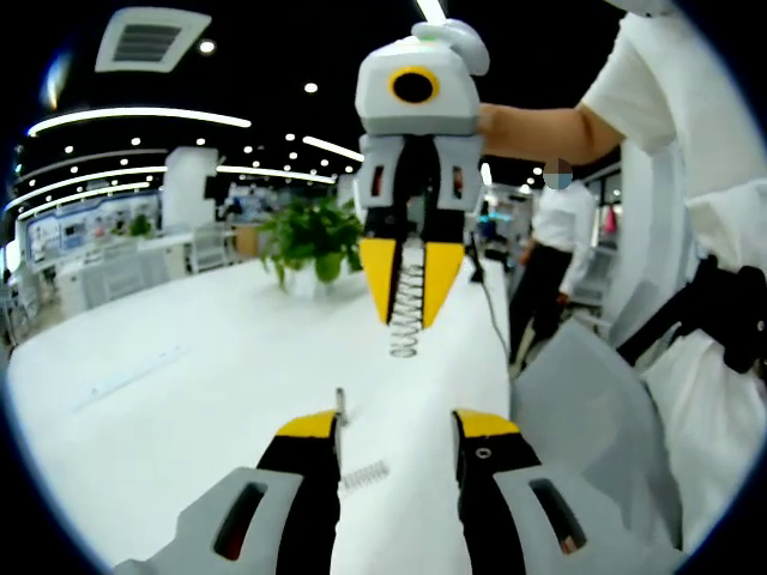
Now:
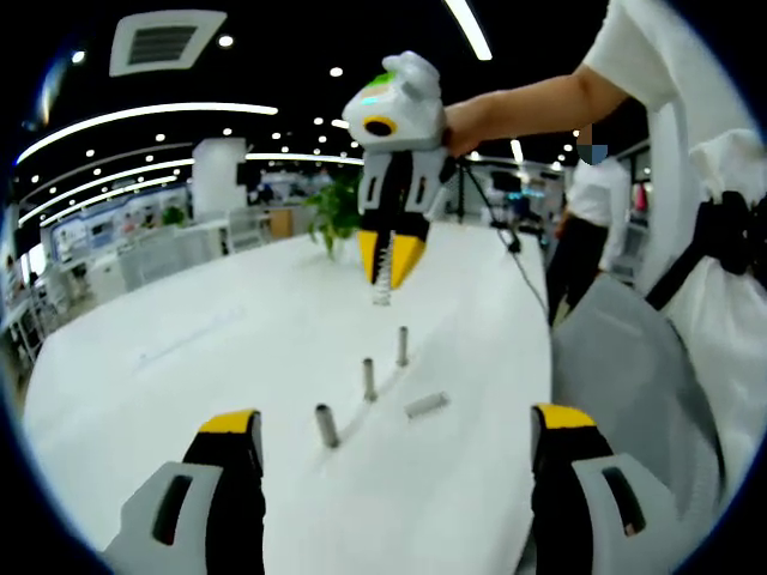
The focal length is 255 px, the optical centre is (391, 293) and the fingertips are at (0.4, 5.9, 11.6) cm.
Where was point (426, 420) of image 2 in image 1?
[364, 490]
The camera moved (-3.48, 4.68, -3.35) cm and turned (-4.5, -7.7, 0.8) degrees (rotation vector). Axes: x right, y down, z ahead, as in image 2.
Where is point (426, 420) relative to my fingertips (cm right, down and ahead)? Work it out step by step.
Match in image 1: (364, 490)
Lens distortion: too large to triangulate
Estimated depth ≈ 25.4 cm
Right of the camera ≈ 3.8 cm
Down from the camera ≈ 13.9 cm
Offset = (right, down, depth) - fingertips = (3.8, 13.9, 25.4) - (0.4, 5.9, 11.6) = (3.4, 8.0, 13.8) cm
If I closed now, would that point be between the fingertips? no
